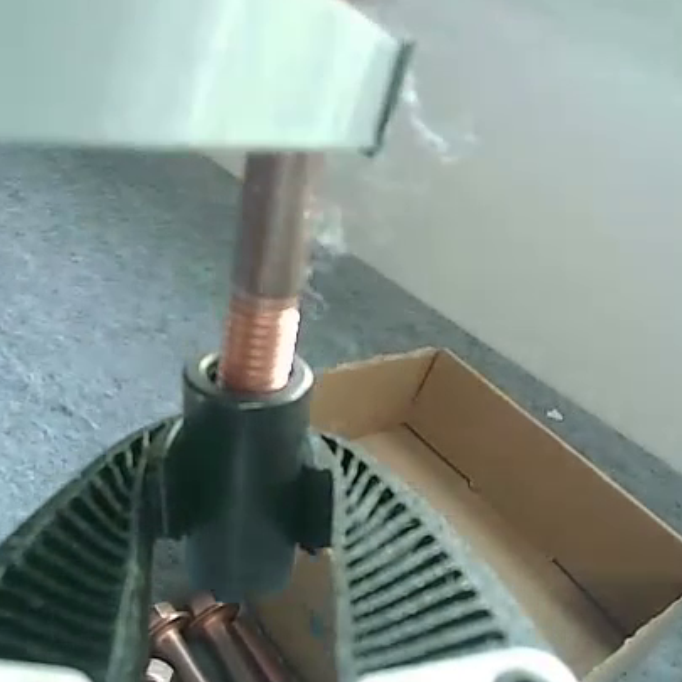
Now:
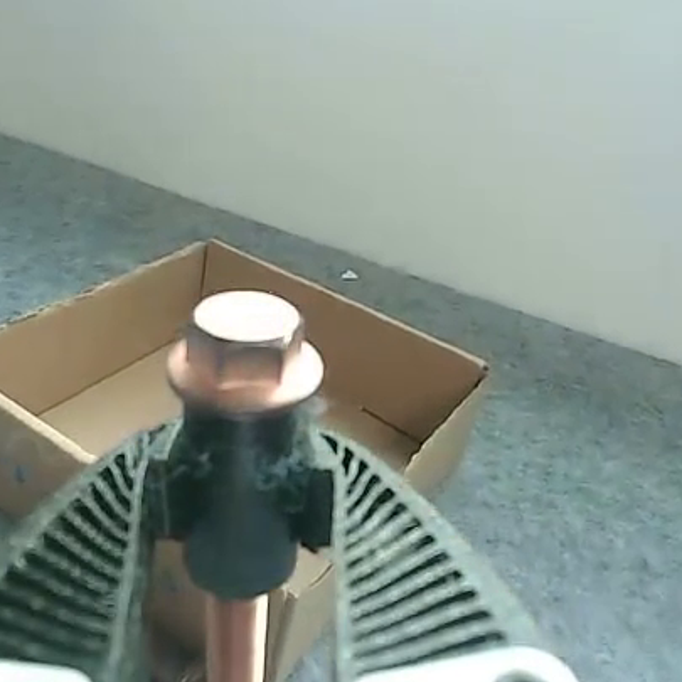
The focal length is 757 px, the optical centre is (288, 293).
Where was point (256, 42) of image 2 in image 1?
[521, 168]
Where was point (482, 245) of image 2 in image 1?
out of view
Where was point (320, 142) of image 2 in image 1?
[559, 276]
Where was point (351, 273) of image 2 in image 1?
[556, 413]
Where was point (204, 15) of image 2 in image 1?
[477, 131]
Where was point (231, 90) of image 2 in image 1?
[482, 204]
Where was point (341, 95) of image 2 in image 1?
[594, 237]
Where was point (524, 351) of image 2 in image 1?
out of view
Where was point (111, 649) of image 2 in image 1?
on the gripper
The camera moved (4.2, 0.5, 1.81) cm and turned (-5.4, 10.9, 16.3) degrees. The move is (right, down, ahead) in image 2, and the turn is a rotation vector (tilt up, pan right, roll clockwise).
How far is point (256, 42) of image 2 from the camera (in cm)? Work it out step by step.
In image 1: (521, 168)
Lens distortion: small
With the camera's turn undone = (521, 168) rotated by (5.4, -10.9, -16.3) degrees = (322, 60)
Shift in x = 322 − 256 = 66 px
Pixels from centre = 322 − 288 = 34 px
Depth = (focal length × move right − pixels from centre × move ahead) / shift = (757 × 4.2 − 34 × 1.81) / 66 = (3179.4 − 61.54) / 66 = 3117.86 / 66 = 47.2 cm
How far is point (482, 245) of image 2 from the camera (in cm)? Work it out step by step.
In image 1: out of view, so can't triangulate
Depth ≈ 46.5 cm
